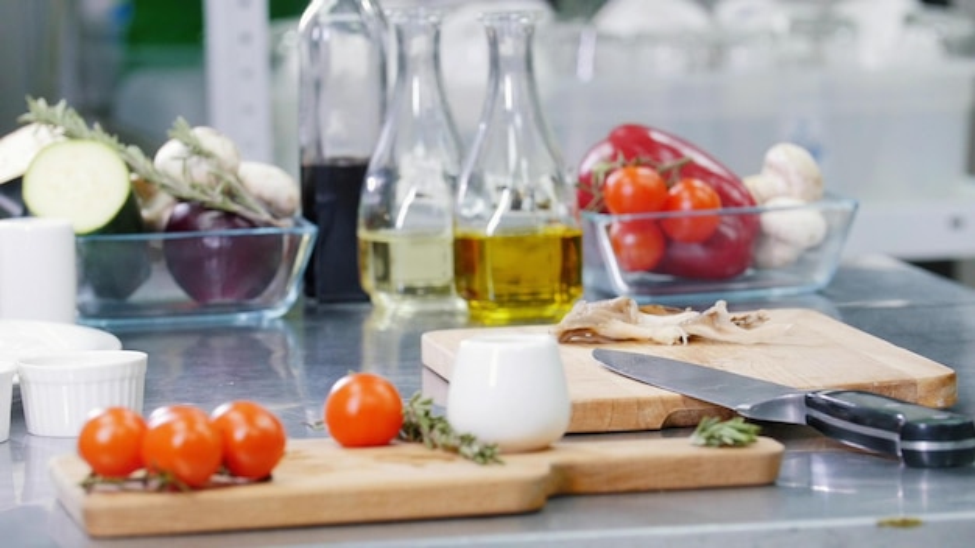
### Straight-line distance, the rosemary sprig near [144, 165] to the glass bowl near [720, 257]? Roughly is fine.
~0.4 m

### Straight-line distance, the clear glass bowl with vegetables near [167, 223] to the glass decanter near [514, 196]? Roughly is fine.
~0.2 m

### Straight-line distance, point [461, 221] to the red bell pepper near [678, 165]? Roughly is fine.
~0.2 m

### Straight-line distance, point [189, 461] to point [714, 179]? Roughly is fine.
~0.7 m

